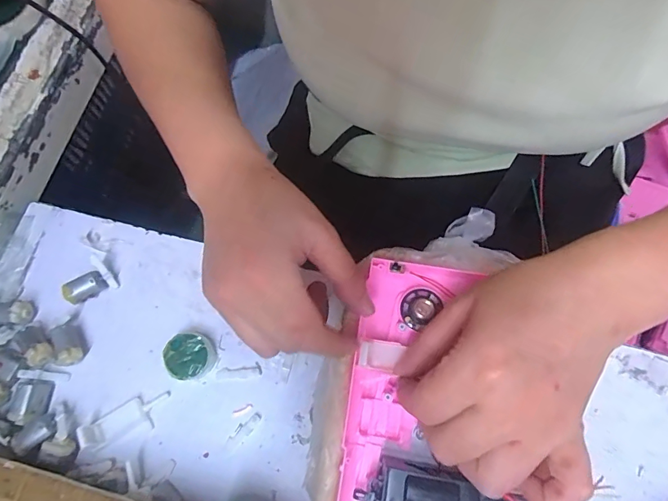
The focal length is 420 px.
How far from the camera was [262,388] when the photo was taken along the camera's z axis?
0.30 meters

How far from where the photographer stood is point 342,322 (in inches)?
10.80

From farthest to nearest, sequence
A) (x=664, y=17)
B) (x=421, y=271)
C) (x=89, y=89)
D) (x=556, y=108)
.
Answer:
(x=89, y=89) > (x=421, y=271) > (x=556, y=108) > (x=664, y=17)

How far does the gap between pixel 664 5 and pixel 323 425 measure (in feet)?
0.92

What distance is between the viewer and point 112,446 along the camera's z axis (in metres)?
0.29

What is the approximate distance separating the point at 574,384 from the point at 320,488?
0.506 ft

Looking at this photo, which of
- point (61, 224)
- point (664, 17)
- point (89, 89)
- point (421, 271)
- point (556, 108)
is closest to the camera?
point (664, 17)

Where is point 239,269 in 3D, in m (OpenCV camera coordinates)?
(-0.049, 0.010, 0.218)

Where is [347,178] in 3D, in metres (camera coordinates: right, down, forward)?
(0.015, -0.080, 0.470)

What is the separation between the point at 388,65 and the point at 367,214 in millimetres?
238

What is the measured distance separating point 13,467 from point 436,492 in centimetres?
25.4

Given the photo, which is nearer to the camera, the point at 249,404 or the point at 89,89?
the point at 249,404

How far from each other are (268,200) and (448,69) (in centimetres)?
12.1

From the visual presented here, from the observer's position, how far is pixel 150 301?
32.4 cm

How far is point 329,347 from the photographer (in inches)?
9.04

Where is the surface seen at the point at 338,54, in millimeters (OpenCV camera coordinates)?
(3, -114, 244)

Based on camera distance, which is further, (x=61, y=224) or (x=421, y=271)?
(x=61, y=224)

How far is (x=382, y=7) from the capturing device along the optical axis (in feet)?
0.70

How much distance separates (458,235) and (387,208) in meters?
0.15

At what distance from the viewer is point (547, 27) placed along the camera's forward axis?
0.20 metres

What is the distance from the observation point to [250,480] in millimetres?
283

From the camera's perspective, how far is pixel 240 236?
0.742 feet

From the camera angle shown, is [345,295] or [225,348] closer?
[345,295]
